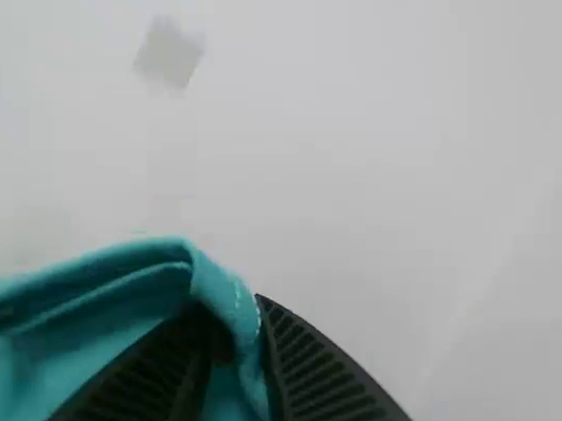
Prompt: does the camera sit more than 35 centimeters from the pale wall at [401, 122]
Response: Yes.

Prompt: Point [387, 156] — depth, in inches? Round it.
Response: 23 inches.

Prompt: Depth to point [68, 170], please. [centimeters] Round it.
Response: 52 centimeters.

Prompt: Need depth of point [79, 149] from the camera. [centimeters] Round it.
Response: 52 centimeters.

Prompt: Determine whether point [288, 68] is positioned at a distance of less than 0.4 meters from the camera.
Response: No.

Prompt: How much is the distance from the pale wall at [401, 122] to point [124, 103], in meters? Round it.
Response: 0.32 meters.

